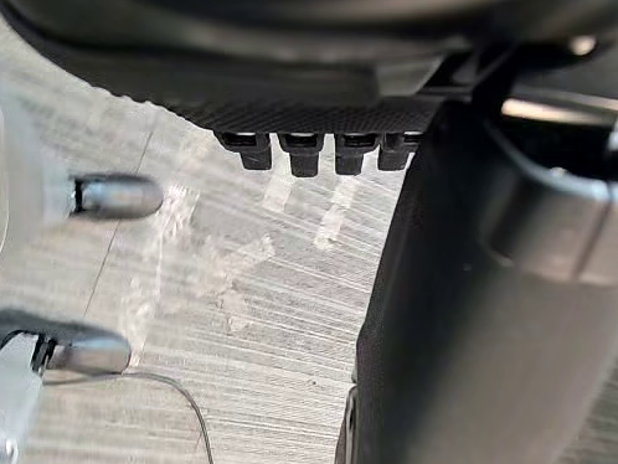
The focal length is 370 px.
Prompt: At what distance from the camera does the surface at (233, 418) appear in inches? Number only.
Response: 26.7

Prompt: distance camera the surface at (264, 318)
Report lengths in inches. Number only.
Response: 26.9

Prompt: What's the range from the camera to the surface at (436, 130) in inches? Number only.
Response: 2.1

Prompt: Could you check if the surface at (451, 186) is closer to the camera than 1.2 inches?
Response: Nope

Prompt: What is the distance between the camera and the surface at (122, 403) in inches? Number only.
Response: 23.8

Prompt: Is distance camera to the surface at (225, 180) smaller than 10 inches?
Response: Nope

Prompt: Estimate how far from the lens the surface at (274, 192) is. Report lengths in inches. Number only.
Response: 25.9

